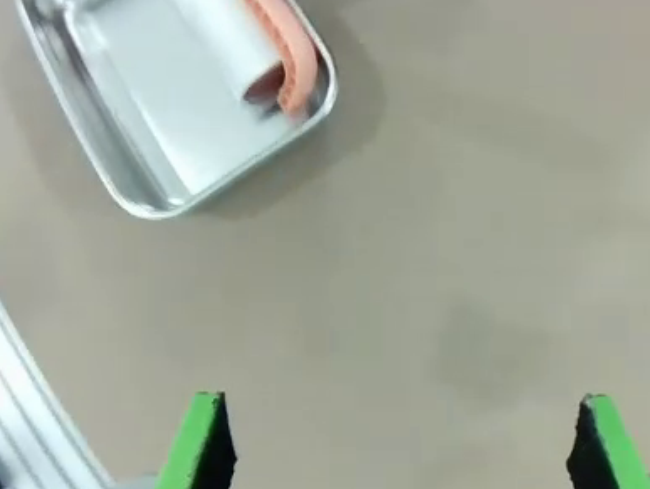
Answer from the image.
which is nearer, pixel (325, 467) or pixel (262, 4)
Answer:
Pixel (262, 4)
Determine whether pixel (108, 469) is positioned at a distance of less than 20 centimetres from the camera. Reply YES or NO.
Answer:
NO
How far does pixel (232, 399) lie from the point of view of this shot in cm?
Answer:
34.5 centimetres
